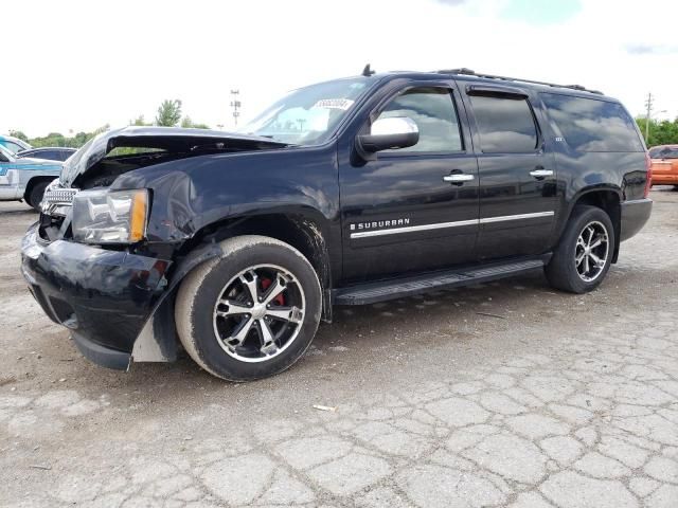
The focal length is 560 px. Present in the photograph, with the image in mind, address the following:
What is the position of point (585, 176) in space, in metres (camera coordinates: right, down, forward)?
(2.08, -0.66, 4.76)

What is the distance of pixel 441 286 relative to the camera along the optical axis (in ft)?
12.6

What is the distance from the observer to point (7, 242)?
8.34m

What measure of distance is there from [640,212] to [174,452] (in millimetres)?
4819

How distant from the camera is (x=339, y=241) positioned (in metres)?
3.38

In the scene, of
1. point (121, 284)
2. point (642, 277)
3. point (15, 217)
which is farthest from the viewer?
point (15, 217)

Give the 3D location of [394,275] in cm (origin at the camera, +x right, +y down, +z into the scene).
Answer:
(37, 14, 374)

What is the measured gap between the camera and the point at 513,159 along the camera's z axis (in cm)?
420

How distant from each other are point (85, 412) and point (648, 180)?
5226 millimetres

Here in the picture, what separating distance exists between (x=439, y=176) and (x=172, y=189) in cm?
178

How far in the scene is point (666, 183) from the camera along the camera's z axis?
57.6 ft

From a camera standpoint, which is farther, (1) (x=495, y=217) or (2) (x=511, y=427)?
(1) (x=495, y=217)

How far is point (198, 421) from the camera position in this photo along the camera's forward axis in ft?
8.88

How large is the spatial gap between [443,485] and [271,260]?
145cm

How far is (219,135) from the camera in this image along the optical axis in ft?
10.1

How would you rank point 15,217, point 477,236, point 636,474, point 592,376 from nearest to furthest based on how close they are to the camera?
point 636,474 < point 592,376 < point 477,236 < point 15,217

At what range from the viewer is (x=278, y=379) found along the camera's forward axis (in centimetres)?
318

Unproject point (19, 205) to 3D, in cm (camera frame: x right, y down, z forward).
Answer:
(-856, -129, 1508)

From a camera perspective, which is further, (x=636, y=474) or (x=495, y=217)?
(x=495, y=217)

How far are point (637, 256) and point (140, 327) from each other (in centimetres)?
642

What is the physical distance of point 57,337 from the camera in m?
3.92

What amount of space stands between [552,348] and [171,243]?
8.19ft

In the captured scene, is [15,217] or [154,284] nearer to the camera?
[154,284]
